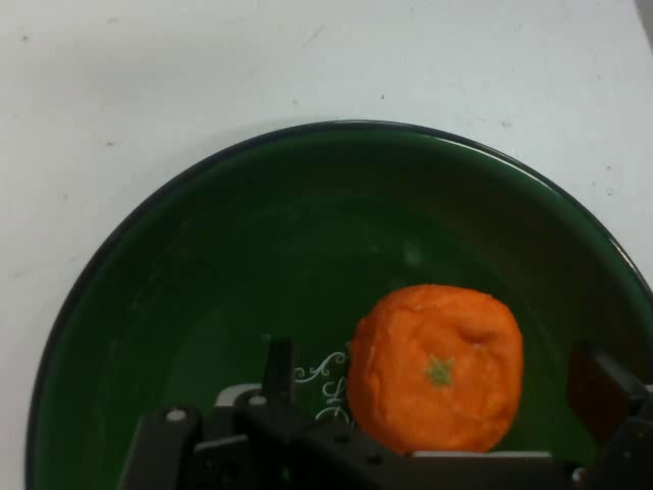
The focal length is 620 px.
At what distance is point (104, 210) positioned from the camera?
0.848 feet

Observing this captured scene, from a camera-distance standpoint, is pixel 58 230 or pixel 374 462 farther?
pixel 58 230

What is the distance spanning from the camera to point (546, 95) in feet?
0.88

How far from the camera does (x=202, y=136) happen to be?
265mm

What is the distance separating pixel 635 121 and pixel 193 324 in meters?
0.20

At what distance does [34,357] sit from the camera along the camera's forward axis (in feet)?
0.81

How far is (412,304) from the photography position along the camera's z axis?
0.21 metres

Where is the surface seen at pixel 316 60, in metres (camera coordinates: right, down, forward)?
(-0.005, -0.081, 0.271)

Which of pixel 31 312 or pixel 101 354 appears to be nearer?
pixel 101 354

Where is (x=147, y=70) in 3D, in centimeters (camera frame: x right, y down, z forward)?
(-7.8, -7.6, 27.1)

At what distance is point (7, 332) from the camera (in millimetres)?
249

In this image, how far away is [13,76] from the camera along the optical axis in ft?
0.89

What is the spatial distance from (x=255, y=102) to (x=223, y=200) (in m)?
0.06

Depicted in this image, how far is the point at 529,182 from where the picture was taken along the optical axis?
23.6cm

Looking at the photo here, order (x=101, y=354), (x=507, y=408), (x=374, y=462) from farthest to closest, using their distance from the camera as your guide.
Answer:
(x=101, y=354), (x=507, y=408), (x=374, y=462)

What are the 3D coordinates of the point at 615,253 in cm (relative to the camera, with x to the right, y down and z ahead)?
(10.7, 0.3, 23.0)

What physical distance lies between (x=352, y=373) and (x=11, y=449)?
0.444 feet

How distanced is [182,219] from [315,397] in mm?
86

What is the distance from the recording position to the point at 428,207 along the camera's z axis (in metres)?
0.25

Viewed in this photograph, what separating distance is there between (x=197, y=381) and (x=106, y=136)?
0.11 metres

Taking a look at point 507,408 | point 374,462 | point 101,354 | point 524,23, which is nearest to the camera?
point 374,462

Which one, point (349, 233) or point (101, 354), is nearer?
point (101, 354)

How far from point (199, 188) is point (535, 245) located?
0.13m
